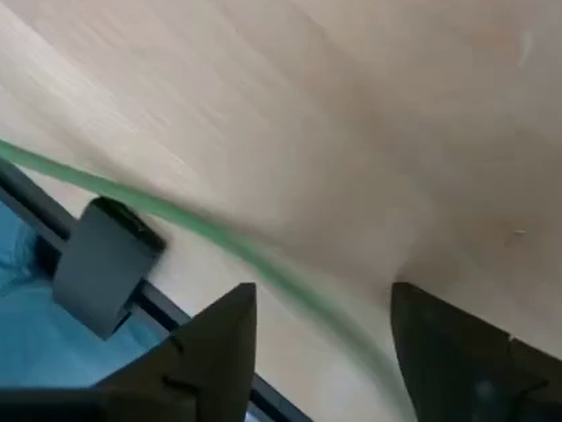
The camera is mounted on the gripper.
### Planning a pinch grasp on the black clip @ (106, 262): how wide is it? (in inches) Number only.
1.0

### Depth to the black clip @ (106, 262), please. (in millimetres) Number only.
128

